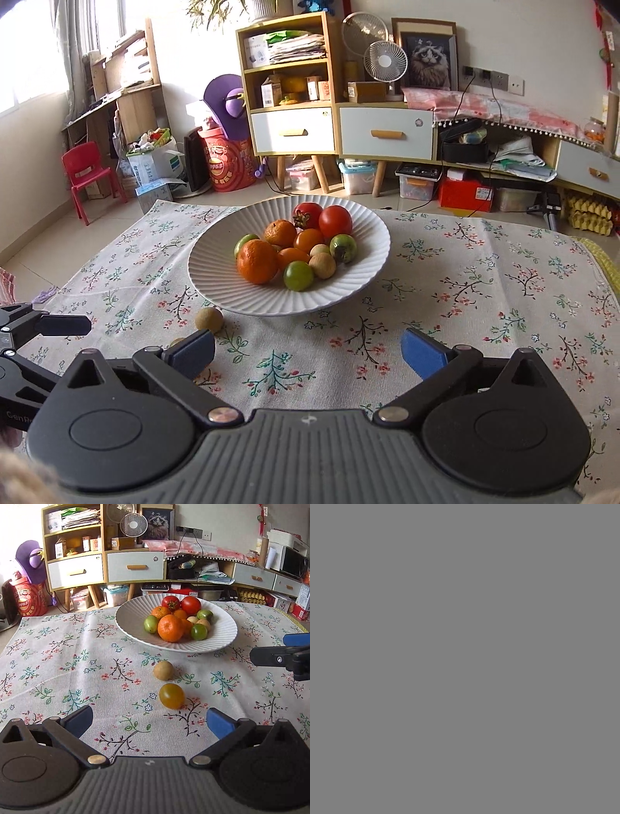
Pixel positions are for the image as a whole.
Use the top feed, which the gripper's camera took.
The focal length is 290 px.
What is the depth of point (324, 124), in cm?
103.3
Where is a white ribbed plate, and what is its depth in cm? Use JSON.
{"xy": [217, 271], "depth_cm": 28.2}
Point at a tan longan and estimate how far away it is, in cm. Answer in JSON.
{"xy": [209, 319], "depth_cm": 24.4}
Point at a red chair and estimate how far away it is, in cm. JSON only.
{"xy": [87, 171], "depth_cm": 149.5}
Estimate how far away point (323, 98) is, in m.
1.07
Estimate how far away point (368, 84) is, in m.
0.90
